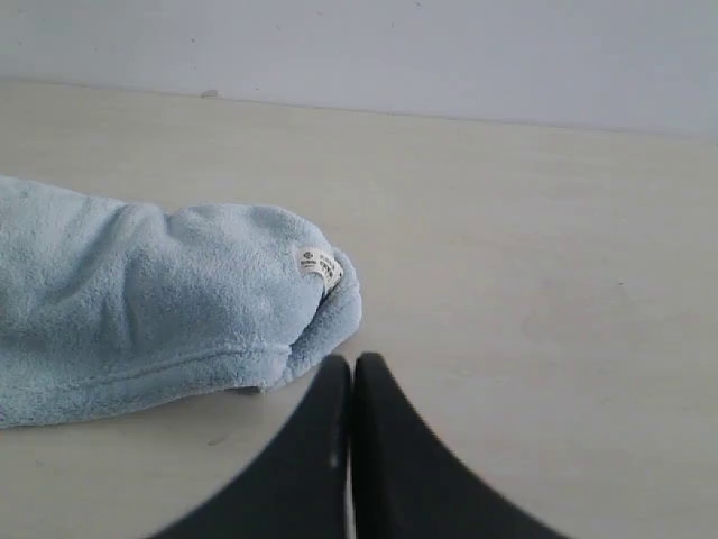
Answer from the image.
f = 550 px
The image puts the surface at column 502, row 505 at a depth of 66 mm.
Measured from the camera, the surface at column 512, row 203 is 506 mm away.
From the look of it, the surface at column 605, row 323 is 385 mm from the camera.
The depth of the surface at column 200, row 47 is 636 mm.
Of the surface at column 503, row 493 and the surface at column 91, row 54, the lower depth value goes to the surface at column 503, row 493.
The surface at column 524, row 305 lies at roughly 394 mm from the camera.
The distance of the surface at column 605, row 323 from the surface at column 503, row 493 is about 160 mm.
